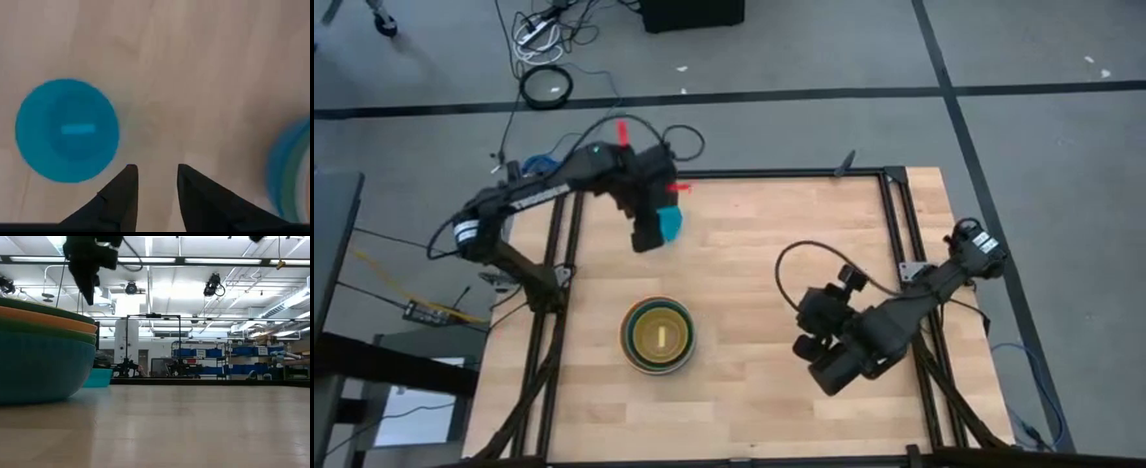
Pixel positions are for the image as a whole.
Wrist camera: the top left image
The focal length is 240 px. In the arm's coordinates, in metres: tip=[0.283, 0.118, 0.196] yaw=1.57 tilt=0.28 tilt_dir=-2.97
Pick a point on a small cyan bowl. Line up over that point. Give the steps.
Small cyan bowl: pixel (67, 130)
Spot straight below the gripper: (155, 137)
Gap right in the image ≈ -0.115 m
Gap up in the image ≈ 0.009 m
Image right, in the arm's axes = (cos(yaw), sin(yaw)) = (cos(1.57), sin(1.57)) = (0.001, 1.000)
Image up, in the arm's axes = (-sin(yaw), cos(yaw)) = (-1.000, 0.001)
Move = gap right × image right + gap up × image up = -0.115 × (0.001, 1.000) + 0.009 × (-1.000, 0.001) = (-0.009, -0.115) m
Target = tip + move = (0.283, 0.118) + (-0.009, -0.115) = (0.274, 0.003) m
Distance to move = √((-0.009)² + (-0.115)²) = 0.115 m
Lined up before moving (within 0.02 m)? 0.115 ≥ 0.02, so no
